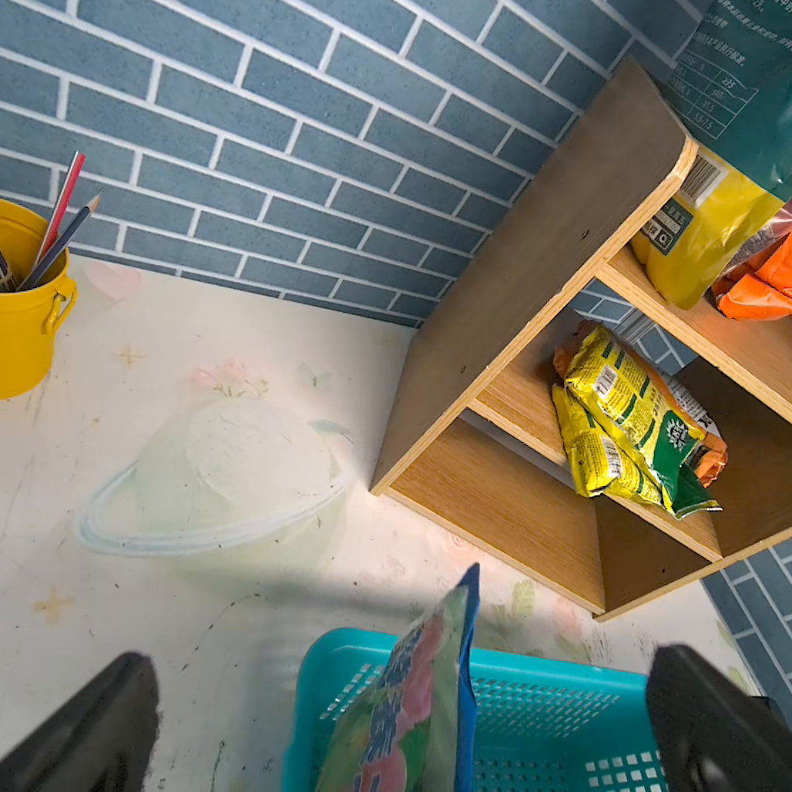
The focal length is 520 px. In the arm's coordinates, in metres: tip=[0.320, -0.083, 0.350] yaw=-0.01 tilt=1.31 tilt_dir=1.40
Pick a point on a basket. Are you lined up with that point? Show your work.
Basket: pixel (554, 706)
Where the gripper would land if it went straight down: below the image
Error right in the image ≈ 0.299 m
Error up in the image ≈ 0.084 m
Image right, in the arm's axes = (cos(yaw), sin(yaw)) = (cos(-0.01), sin(-0.01)) = (1.000, -0.010)
Image up, in the arm's axes = (-sin(yaw), cos(yaw)) = (0.010, 1.000)
Move = error right * image right + error up * image up = 0.299 * (1.000, -0.010) + 0.084 * (0.010, 1.000) = (0.300, 0.081) m
Goal = tip + move = (0.320, -0.083) + (0.300, 0.081) = (0.620, -0.002) m
Distance to move = sqrt(0.300^2 + 0.081^2) = 0.311 m
Lined up (within 0.02 m)? 0.311 >= 0.02, so no
